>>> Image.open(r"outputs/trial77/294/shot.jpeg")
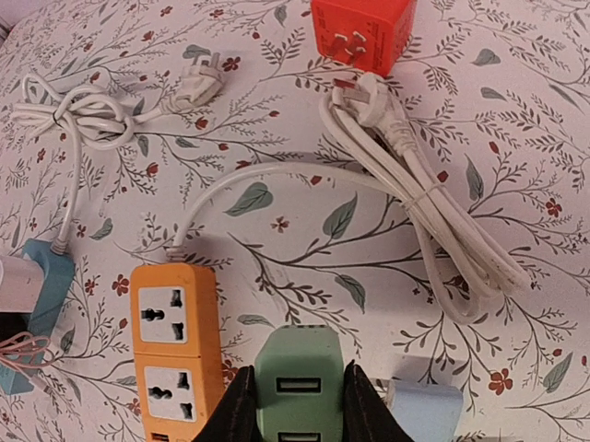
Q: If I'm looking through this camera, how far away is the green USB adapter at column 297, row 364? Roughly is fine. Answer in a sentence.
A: That's 8cm.
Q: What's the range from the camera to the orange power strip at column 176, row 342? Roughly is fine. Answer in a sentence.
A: I'd say 16cm.
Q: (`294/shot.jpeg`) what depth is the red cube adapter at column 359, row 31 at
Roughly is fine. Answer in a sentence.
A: It's roughly 18cm from the lens.
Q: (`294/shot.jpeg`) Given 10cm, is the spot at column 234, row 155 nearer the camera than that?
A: Nope.
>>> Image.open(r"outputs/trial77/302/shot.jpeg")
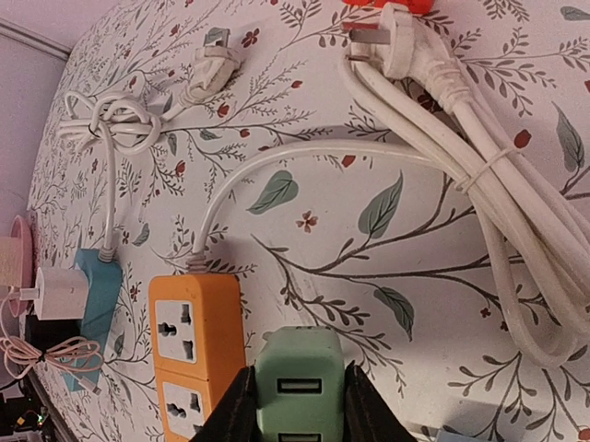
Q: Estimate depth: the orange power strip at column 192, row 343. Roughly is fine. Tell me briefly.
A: Estimated at 15cm.
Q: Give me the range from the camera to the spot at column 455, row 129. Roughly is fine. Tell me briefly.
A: About 13cm from the camera.
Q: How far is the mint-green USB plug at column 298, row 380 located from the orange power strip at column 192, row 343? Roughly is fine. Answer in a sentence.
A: That's roughly 10cm.
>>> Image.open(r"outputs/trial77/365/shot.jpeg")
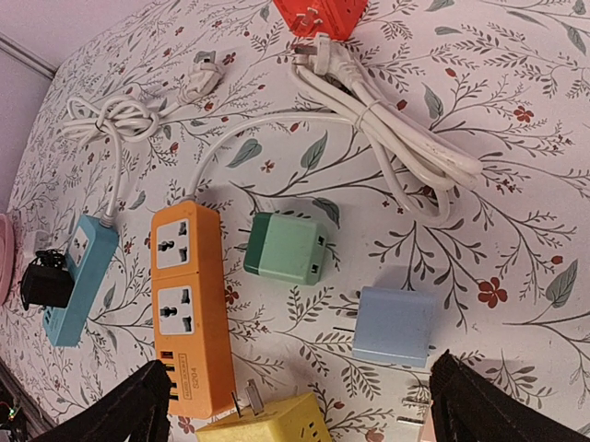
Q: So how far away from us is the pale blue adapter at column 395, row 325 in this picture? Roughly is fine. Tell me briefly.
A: Maybe 15cm.
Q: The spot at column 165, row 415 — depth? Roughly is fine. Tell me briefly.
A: Roughly 9cm.
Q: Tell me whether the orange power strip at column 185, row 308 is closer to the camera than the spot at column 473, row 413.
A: Nope.
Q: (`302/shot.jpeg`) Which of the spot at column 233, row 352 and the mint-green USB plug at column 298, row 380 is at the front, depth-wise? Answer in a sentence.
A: The mint-green USB plug at column 298, row 380 is in front.
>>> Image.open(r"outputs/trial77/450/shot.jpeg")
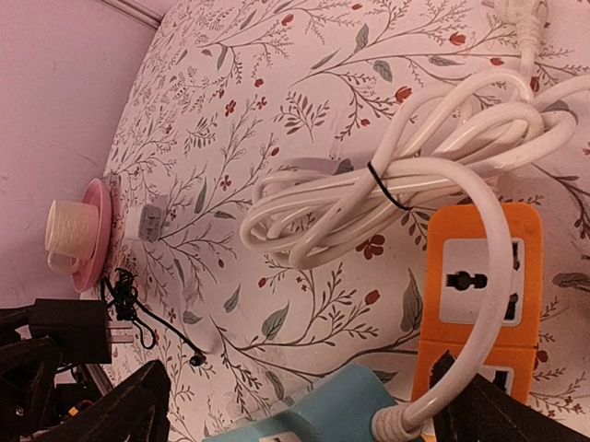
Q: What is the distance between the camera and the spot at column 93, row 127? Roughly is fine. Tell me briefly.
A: Estimated at 55cm.
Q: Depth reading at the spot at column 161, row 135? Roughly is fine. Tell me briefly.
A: Roughly 38cm.
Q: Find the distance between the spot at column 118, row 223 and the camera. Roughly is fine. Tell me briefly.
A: Close to 42cm.
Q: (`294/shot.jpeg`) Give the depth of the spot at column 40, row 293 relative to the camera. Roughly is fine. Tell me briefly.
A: About 19cm.
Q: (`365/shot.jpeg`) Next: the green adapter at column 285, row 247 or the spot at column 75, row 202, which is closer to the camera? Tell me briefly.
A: The green adapter at column 285, row 247, it seems.
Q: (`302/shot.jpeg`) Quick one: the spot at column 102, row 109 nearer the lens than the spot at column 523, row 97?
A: Nope.
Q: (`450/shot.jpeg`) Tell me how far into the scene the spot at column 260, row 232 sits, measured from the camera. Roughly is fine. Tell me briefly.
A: About 19cm.
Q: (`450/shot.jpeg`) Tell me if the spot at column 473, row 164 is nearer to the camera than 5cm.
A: Nope.
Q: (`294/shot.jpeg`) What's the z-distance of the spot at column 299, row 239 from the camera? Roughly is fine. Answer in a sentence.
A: It's 20cm away.
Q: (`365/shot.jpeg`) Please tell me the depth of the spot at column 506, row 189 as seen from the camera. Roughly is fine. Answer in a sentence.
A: The depth is 17cm.
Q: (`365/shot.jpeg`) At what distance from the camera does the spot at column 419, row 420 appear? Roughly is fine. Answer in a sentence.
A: The spot at column 419, row 420 sits about 16cm away.
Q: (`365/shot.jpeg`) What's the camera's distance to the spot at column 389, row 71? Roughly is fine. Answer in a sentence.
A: Its depth is about 22cm.
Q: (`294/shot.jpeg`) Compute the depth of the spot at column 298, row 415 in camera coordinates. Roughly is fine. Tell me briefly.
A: 7cm.
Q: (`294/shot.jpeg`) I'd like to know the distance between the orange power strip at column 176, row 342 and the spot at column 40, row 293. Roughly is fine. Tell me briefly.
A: Straight line: 14cm.
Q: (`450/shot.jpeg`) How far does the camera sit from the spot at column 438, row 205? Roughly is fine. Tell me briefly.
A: Estimated at 15cm.
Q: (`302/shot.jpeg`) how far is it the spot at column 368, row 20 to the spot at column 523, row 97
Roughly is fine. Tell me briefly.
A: Somewhere around 10cm.
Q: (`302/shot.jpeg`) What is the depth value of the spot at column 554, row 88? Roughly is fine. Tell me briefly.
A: 10cm or so.
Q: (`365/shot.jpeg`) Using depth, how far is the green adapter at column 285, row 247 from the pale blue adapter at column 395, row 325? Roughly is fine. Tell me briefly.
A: Close to 8cm.
